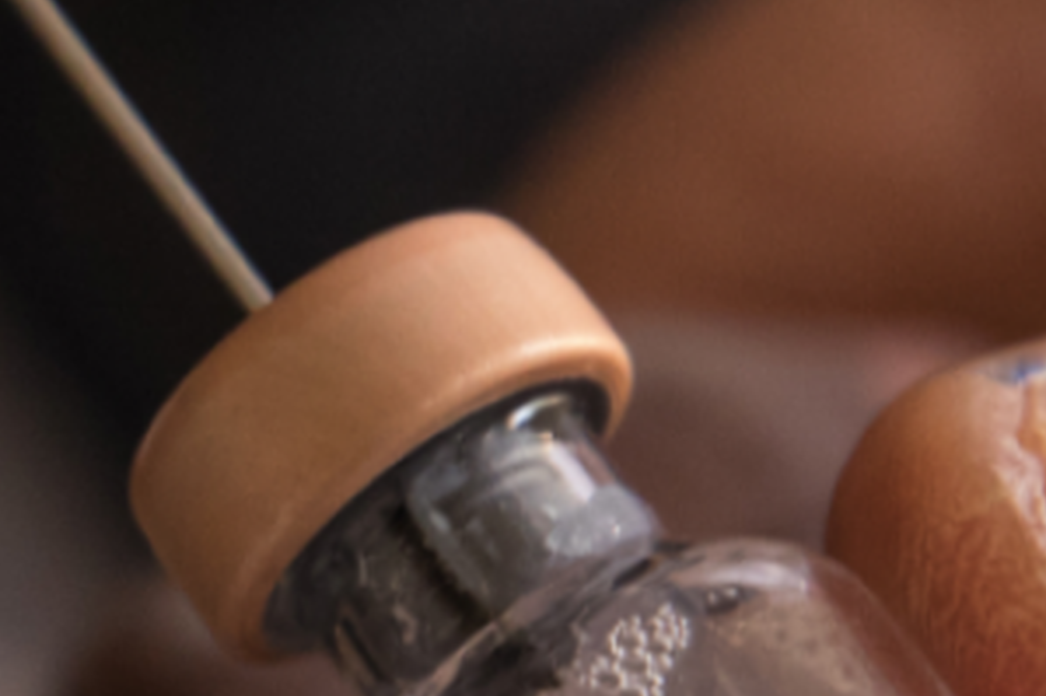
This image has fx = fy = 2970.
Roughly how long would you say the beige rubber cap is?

14mm.

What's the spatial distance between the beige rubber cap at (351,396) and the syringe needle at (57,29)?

18mm.

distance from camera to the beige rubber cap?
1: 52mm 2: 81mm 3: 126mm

2

